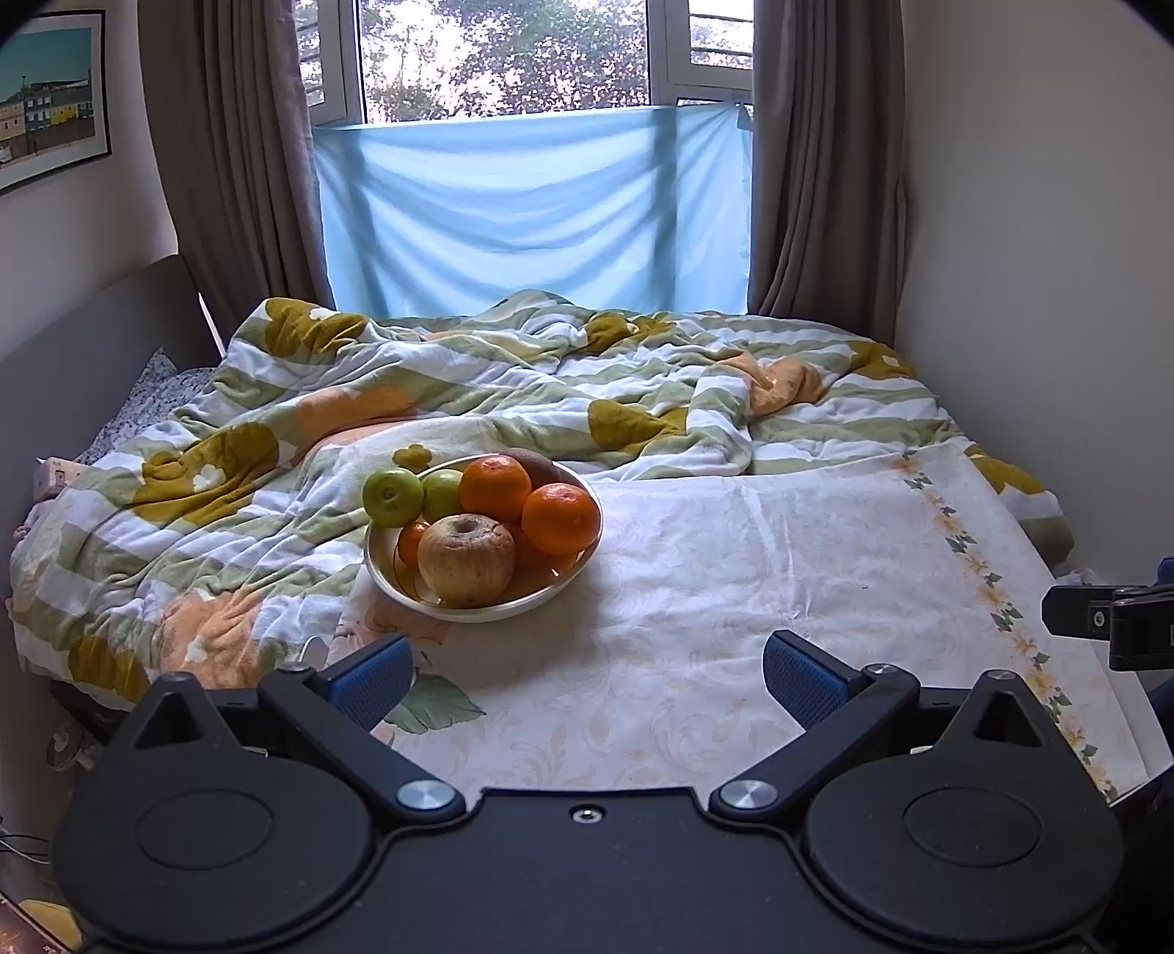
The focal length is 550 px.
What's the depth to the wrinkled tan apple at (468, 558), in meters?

About 0.362 m.

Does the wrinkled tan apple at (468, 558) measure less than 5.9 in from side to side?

Yes.

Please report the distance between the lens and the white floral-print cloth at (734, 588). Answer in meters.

About 0.413 m.

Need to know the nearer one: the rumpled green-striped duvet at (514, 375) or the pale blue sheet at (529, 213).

The rumpled green-striped duvet.

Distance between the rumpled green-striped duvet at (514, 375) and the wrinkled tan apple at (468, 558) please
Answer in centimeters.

About 72.9 cm.

